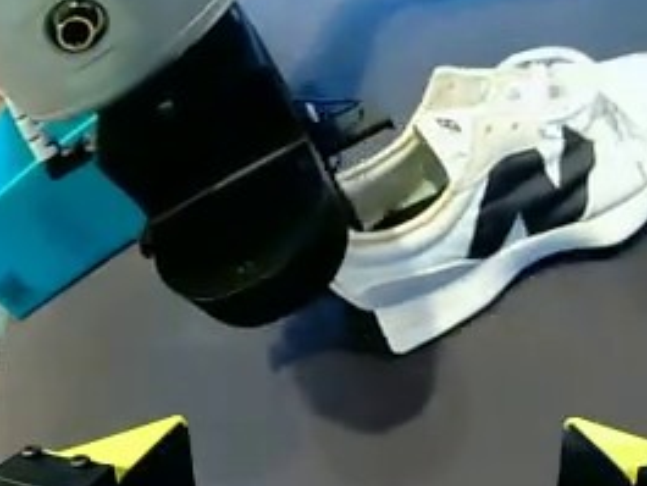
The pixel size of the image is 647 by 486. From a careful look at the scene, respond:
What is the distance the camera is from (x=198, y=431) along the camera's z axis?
0.35 metres

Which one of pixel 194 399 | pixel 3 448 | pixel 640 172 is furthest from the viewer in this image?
pixel 3 448

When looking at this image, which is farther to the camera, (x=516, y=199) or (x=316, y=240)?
(x=516, y=199)

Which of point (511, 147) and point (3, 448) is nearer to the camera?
point (511, 147)

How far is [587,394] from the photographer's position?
251 millimetres

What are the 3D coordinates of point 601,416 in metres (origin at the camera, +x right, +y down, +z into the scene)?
(0.148, 0.096, 0.240)

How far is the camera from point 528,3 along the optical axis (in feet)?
1.71

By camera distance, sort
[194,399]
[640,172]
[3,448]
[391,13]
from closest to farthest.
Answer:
[640,172] → [194,399] → [3,448] → [391,13]

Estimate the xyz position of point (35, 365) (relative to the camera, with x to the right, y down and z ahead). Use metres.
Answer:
(-0.310, 0.129, 0.480)

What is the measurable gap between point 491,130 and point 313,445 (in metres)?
0.22

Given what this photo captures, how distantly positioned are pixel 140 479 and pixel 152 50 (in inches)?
4.02

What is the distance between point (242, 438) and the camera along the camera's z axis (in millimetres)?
330

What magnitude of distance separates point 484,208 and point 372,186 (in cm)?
6.8

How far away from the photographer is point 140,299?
1.538 feet

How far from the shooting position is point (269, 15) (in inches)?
31.69

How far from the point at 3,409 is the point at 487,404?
0.49 m

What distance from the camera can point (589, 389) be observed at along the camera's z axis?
25.2 centimetres

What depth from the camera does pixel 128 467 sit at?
81 millimetres

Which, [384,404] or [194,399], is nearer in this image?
[384,404]

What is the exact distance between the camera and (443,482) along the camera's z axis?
0.26 metres

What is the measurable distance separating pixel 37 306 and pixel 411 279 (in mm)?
469

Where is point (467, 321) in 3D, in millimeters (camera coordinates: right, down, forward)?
(90, 50, 315)

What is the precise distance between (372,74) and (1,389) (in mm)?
549
